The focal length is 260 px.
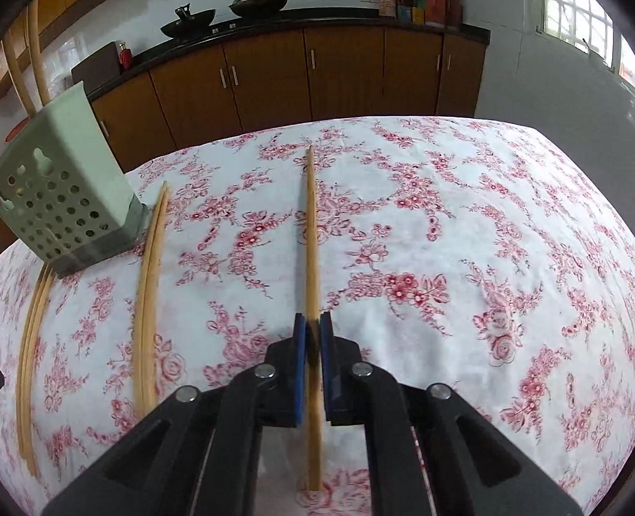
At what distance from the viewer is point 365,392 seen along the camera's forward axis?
0.07 meters

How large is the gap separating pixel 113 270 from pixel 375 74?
1422 mm

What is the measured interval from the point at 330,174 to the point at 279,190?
0.05m

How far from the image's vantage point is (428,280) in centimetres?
14.3

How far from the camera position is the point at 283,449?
0.305 feet

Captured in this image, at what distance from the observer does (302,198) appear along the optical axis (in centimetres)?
19.3

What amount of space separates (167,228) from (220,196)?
0.173ft

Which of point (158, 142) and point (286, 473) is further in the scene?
point (158, 142)

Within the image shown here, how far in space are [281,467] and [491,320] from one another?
0.14 metres

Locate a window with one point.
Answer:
(579, 17)

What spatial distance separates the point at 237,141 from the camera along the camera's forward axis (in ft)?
0.86

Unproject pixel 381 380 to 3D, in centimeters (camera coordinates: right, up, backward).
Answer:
(2.0, -3.9, -7.2)

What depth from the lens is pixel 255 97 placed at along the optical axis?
1061 millimetres

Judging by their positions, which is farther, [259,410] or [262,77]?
[262,77]

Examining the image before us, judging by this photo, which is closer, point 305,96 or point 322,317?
point 322,317

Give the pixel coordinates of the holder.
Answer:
[61,195]

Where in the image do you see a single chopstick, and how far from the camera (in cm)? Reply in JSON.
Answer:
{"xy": [312, 220], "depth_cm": 17.5}

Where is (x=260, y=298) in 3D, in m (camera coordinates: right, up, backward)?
(-0.033, -0.023, -0.143)

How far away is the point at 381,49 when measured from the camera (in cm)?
95.0

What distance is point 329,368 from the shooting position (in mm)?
83
